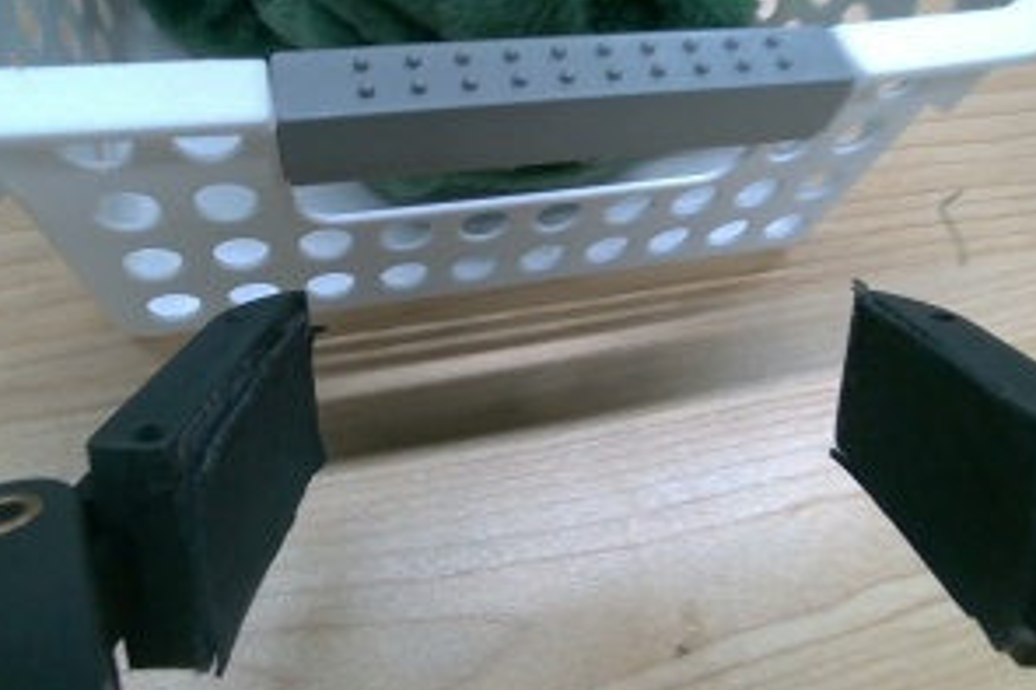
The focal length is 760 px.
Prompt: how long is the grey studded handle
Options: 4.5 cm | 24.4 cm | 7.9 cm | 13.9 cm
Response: 7.9 cm

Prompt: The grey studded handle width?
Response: 1.6 cm.

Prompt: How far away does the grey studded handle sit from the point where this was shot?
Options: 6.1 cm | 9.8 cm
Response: 9.8 cm

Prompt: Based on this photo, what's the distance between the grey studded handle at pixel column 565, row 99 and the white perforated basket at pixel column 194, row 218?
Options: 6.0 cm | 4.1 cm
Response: 6.0 cm

